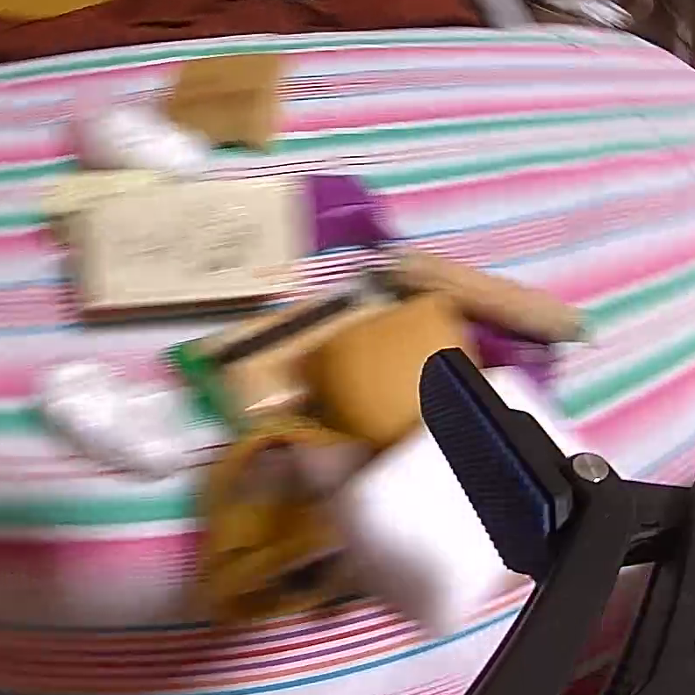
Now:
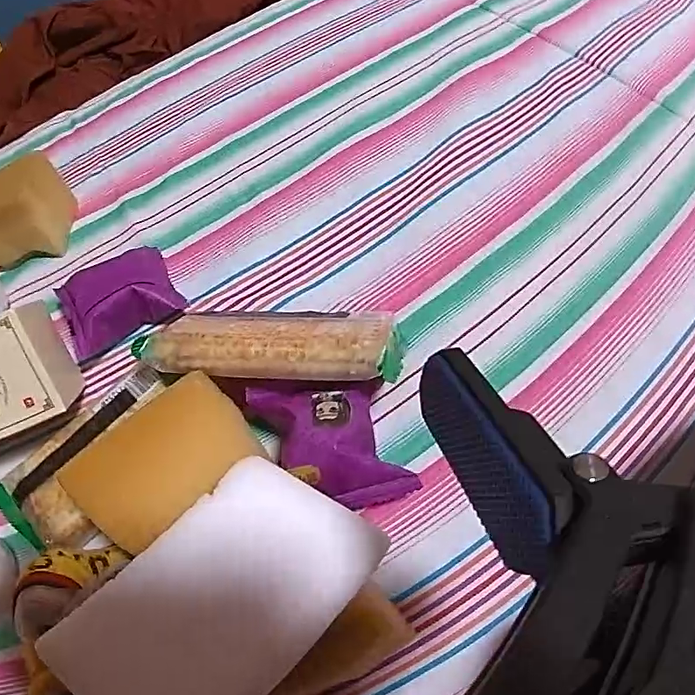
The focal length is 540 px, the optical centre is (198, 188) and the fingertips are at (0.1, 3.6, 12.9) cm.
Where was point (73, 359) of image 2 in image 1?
[288, 249]
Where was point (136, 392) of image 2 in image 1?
[366, 297]
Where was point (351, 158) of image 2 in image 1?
[529, 181]
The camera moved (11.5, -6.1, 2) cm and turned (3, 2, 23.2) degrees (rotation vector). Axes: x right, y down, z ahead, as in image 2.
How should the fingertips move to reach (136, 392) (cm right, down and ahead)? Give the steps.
In image 1: (366, 297)
Lens distortion: small
Without the rotation = (366, 297) rotated by (-3, -2, -23.2) degrees = (382, 253)
Parallax in x = 382 - 136 = 246 px
Pixels from centre = 382 - 198 = 184 px
Depth = (focal length · move right - pixels from centre · move ahead) / parallax = (540 · 11.5 - 184 · 2) / 246 = (6210 - 368) / 246 = 5842 / 246 = 23.7 cm
Right of the camera ≈ -2.9 cm
Down from the camera ≈ 9.5 cm
Offset = (right, down, depth) - fingertips = (-2.9, 9.5, 23.7) - (0.1, 3.6, 12.9) = (-3.0, 5.9, 10.8) cm
Between the fingers? no
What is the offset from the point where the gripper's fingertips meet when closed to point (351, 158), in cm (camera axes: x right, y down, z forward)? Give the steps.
In image 1: (529, 181)
Lens distortion: too large to triangulate
Depth ≈ 32.3 cm
Right of the camera ≈ 9.4 cm
Down from the camera ≈ -1.9 cm
Offset = (right, down, depth) - fingertips = (9.4, -1.9, 32.3) - (0.1, 3.6, 12.9) = (9.3, -5.5, 19.4) cm
Between the fingers? no
